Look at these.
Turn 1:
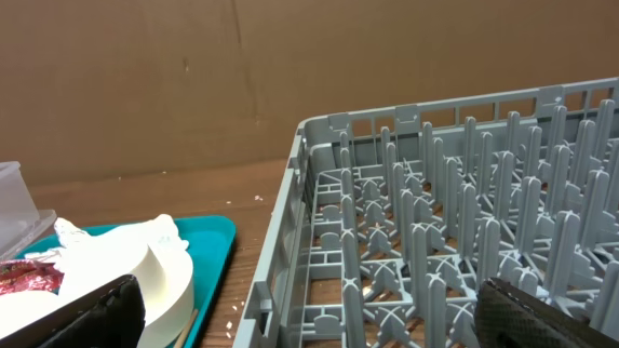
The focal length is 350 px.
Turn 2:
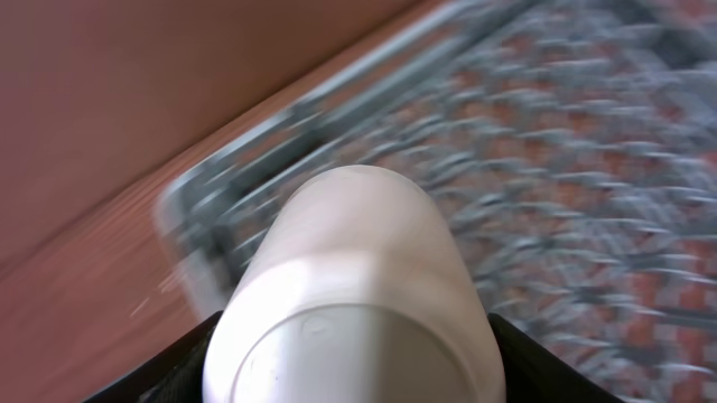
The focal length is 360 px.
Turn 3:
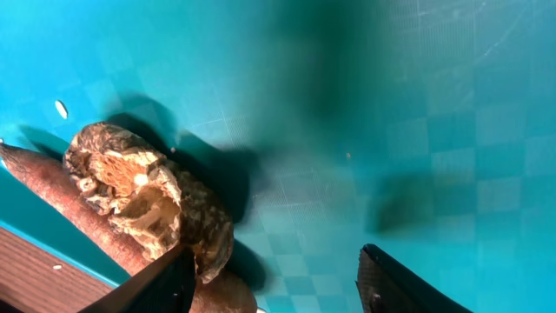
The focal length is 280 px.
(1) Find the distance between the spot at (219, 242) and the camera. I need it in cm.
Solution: about 9.4 cm
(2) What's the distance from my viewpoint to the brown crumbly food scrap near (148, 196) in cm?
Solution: about 9.6 cm
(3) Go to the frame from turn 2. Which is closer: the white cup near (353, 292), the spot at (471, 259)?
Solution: the white cup near (353, 292)
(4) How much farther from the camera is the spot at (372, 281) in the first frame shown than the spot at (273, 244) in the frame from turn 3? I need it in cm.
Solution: 22.4 cm
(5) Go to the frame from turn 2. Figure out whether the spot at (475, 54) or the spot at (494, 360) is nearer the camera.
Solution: the spot at (494, 360)
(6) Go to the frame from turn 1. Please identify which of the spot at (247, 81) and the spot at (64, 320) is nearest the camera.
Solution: the spot at (64, 320)
